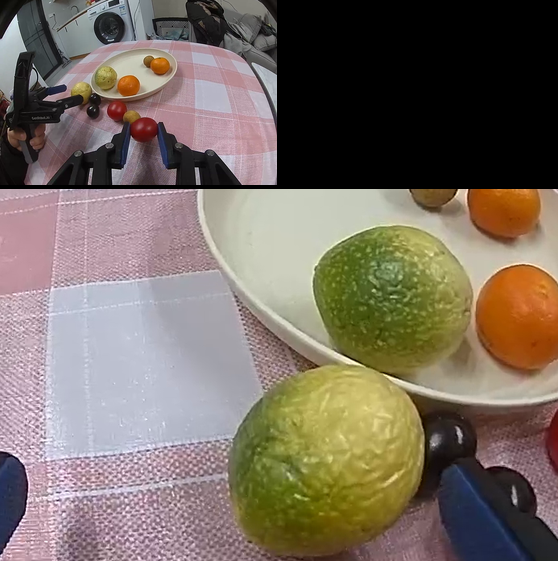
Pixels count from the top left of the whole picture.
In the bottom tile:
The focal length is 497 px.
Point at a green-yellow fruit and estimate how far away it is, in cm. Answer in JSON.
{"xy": [394, 299], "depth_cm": 13.6}
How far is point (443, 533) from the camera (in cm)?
12.8
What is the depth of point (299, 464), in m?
0.10
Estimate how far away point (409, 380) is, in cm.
16.0
